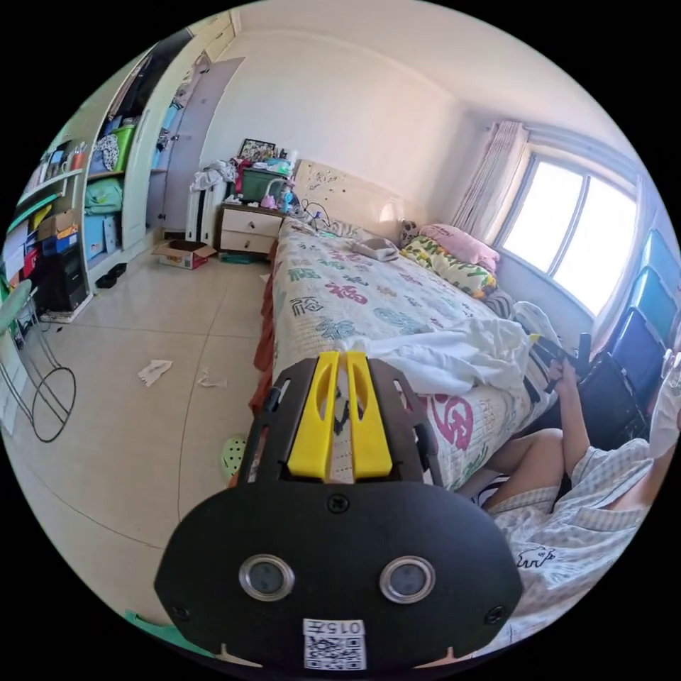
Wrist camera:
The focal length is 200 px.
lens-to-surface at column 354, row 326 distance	0.4 m.
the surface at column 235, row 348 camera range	0.9 m.
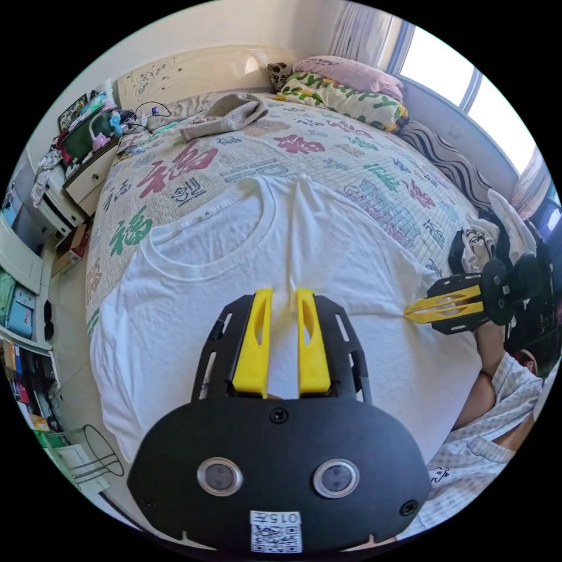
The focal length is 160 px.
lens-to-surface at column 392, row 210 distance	0.3 m.
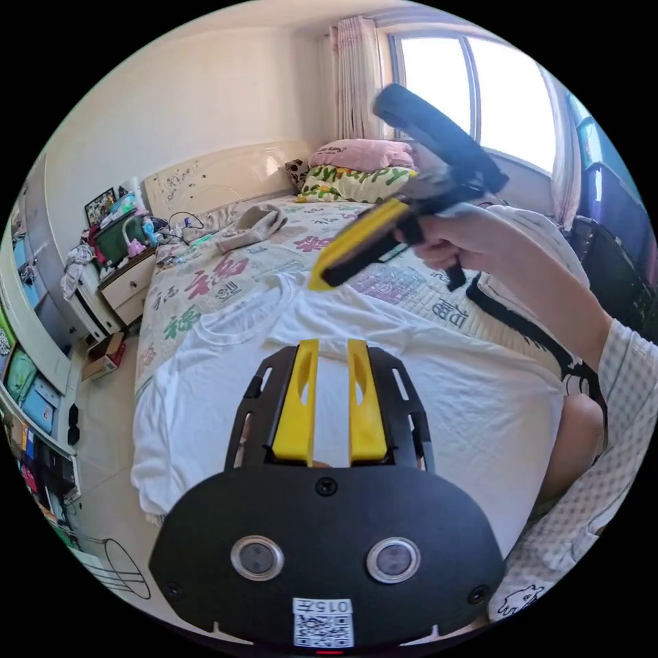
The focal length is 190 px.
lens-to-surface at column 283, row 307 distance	0.4 m.
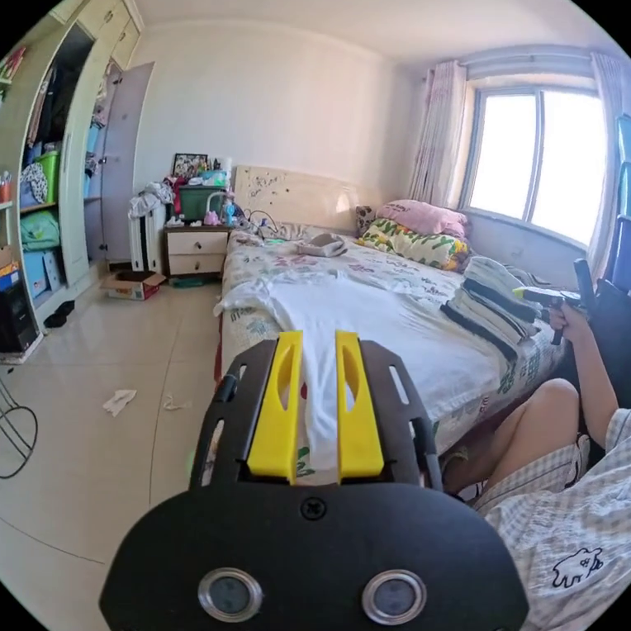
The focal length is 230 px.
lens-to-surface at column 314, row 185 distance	2.5 m.
